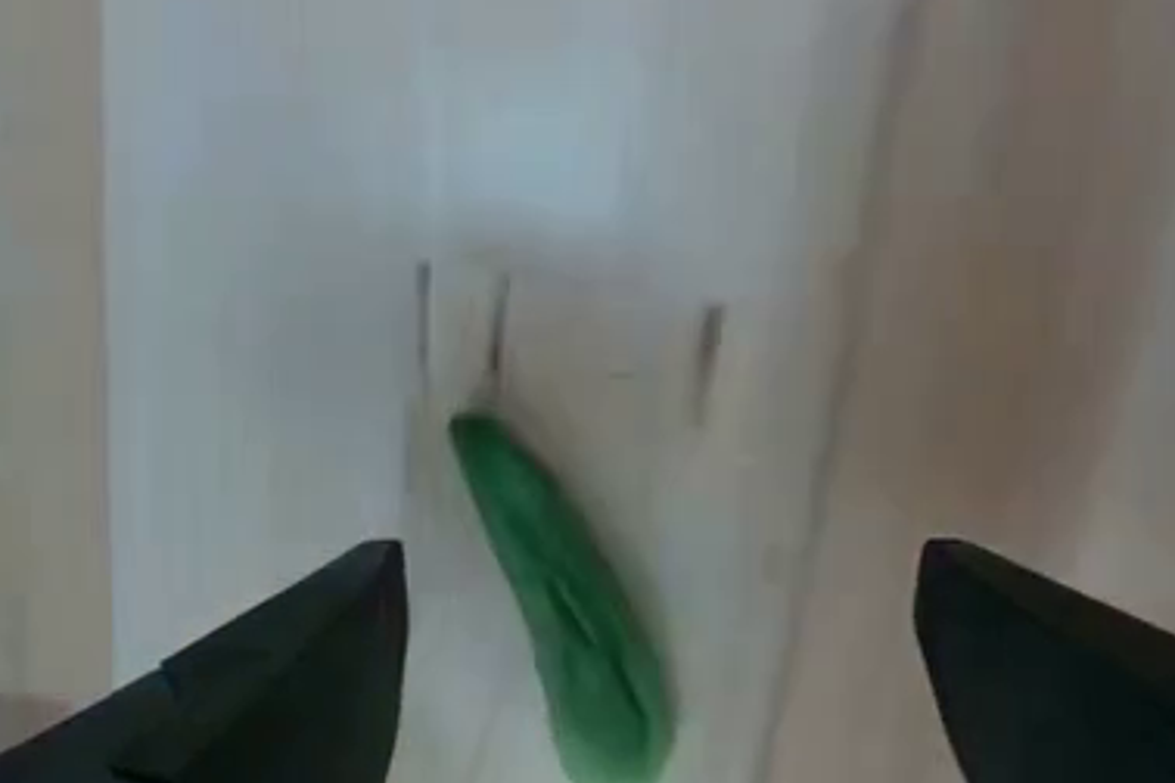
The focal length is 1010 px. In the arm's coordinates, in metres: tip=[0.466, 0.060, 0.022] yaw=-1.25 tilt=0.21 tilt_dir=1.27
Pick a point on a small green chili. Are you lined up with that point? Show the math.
Small green chili: pixel (567, 610)
Spot straight below the gripper: (678, 525)
Gap right in the image ≈ -0.014 m
Gap up in the image ≈ -0.010 m
Image right, in the arm's axes = (cos(yaw), sin(yaw)) = (cos(-1.25), sin(-1.25)) = (0.315, -0.949)
Image up, in the arm's axes = (-sin(yaw), cos(yaw)) = (0.949, 0.315)
Move = gap right × image right + gap up × image up = -0.014 × (0.315, -0.949) + (-0.010) × (0.949, 0.315) = (-0.014, 0.010) m
New position = tip + move = (0.466, 0.060) + (-0.014, 0.010) = (0.452, 0.070) m
Distance to move = √((-0.014)² + 0.010²) = 0.017 m
Lined up (within 0.02 m)? 0.017 < 0.02, so yes
